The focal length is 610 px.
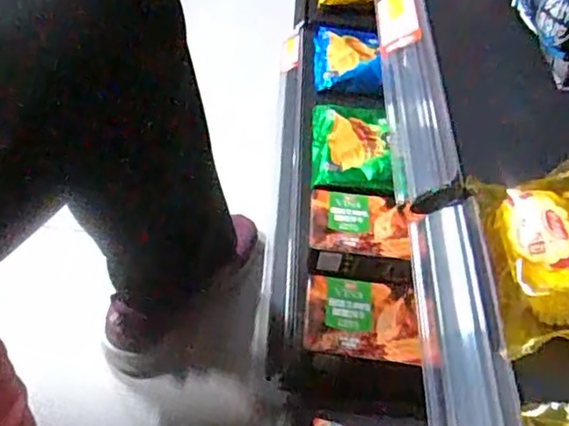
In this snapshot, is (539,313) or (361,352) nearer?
(539,313)

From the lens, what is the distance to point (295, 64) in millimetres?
991

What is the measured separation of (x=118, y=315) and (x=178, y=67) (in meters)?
0.30

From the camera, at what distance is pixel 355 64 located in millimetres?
952

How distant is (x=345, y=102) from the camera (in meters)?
0.96

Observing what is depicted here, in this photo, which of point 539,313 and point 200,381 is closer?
point 539,313

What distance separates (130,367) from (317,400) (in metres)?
0.22

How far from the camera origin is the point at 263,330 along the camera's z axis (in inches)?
30.90

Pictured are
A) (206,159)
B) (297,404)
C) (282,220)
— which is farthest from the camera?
(282,220)

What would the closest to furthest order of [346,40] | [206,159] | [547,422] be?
[547,422] < [206,159] < [346,40]

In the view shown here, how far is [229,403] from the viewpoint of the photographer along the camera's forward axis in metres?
0.71

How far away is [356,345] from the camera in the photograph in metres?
0.64

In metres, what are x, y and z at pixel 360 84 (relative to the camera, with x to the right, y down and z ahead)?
(0.118, -0.202, 0.957)

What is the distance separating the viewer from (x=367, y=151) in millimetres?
841

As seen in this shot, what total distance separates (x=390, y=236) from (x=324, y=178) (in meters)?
0.14

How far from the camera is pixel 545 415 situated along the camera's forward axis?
30.3 centimetres

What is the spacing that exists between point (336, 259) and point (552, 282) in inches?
16.50

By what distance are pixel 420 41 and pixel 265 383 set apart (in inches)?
16.44

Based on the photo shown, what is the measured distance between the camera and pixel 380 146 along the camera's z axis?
85.2cm

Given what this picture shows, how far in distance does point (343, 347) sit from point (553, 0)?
371 mm

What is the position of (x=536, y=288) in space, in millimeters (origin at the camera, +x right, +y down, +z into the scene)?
(133, 39, 335)

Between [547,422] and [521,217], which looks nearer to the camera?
[547,422]

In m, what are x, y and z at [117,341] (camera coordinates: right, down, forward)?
(-0.188, 0.143, 0.690)
